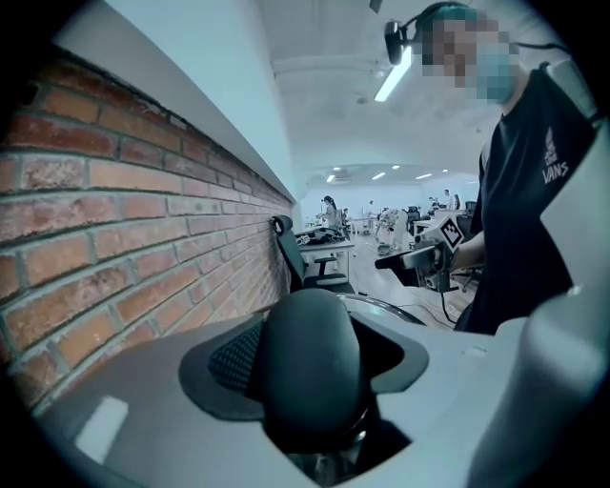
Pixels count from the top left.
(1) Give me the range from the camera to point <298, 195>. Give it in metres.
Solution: 2.679 metres
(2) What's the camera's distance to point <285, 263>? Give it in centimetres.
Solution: 162.2 centimetres
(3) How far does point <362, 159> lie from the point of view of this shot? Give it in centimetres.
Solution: 278.4 centimetres
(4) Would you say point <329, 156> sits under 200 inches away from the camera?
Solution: yes
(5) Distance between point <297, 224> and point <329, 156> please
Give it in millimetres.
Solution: 1625 millimetres
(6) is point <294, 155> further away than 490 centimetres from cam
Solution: no
